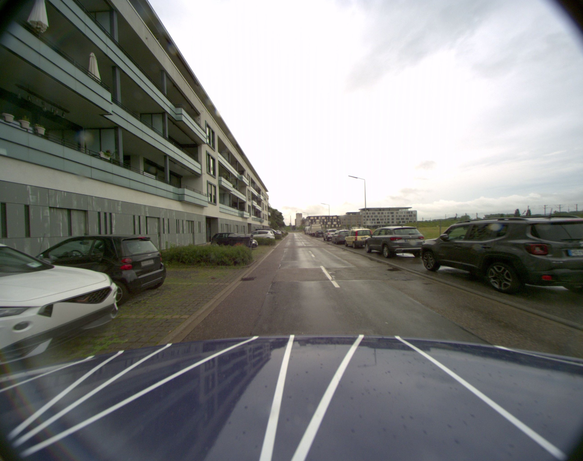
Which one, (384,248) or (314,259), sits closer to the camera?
(384,248)

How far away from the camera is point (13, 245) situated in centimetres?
735

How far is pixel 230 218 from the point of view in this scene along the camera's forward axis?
106 feet

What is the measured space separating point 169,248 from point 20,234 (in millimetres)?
4753

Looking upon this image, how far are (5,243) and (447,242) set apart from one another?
579 inches

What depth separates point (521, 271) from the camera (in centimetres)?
416

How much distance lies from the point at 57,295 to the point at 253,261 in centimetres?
852

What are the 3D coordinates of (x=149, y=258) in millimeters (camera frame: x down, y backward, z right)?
(666, -5276, -3679)

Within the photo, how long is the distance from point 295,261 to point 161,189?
12.3 meters

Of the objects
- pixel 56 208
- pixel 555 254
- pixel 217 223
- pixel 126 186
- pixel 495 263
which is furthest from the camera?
pixel 217 223

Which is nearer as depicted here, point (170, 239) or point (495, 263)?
point (495, 263)

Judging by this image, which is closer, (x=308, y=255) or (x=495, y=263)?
(x=495, y=263)

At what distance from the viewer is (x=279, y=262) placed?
11.0 meters

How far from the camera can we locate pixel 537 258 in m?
4.01

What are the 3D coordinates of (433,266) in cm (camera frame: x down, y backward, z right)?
(114, -692, 476)

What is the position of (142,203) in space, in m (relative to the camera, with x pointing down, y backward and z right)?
(-1.92, -13.60, -9.99)

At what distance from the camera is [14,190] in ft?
24.3

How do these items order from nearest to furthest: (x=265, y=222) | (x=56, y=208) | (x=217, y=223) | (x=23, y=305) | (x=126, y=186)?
1. (x=23, y=305)
2. (x=56, y=208)
3. (x=126, y=186)
4. (x=217, y=223)
5. (x=265, y=222)

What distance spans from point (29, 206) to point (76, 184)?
2087 mm

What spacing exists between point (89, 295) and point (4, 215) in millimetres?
8369

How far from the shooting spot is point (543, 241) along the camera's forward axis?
400cm

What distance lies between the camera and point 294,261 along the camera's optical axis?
1110 centimetres

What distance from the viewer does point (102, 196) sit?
10.8 metres
